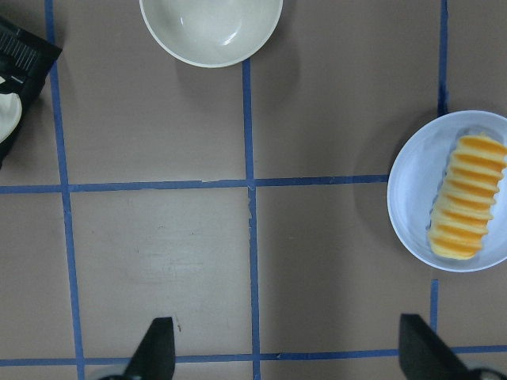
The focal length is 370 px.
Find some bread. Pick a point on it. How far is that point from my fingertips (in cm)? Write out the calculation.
Where the fingertips would meet: at (283, 322), depth ~ 16.0 cm
Bread: at (462, 215), depth ~ 43.7 cm
Forward = object depth - fingertip depth = 43.7 - 16.0 = 27.7 cm
Right of the fingertips ~ 23.3 cm
Down from the fingertips ~ -2.7 cm
Distance = sqrt(forward**2 + right**2 + down**2) = sqrt(27.7**2 + 23.3**2 + (-2.7)**2) = 36.3 cm
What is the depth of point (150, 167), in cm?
47.2
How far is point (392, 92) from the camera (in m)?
0.463
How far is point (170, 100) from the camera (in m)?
0.462
